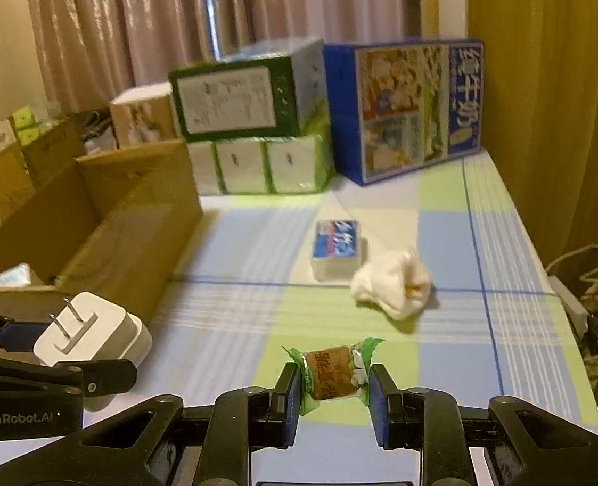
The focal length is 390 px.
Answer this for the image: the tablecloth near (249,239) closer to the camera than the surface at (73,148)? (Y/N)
Y
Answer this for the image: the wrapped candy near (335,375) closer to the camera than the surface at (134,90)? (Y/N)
Y
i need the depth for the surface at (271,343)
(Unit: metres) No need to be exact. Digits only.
0.38
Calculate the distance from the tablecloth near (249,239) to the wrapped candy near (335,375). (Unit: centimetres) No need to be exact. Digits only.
42
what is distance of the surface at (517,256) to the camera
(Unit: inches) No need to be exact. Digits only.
17
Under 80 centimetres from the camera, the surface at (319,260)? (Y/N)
Y
